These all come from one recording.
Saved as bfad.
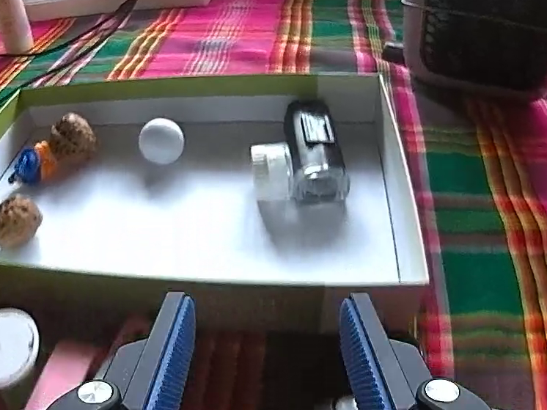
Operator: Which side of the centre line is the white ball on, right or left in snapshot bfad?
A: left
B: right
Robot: A
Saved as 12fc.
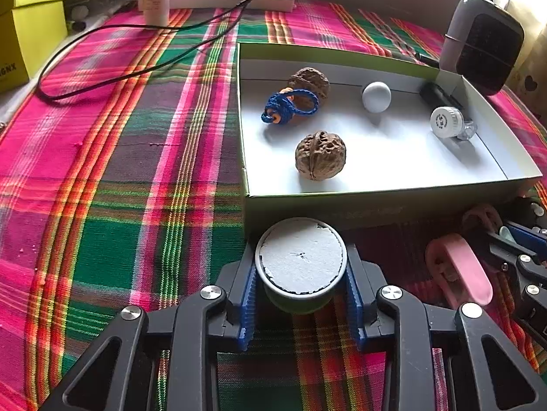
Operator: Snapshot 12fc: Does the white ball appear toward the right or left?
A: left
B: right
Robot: B
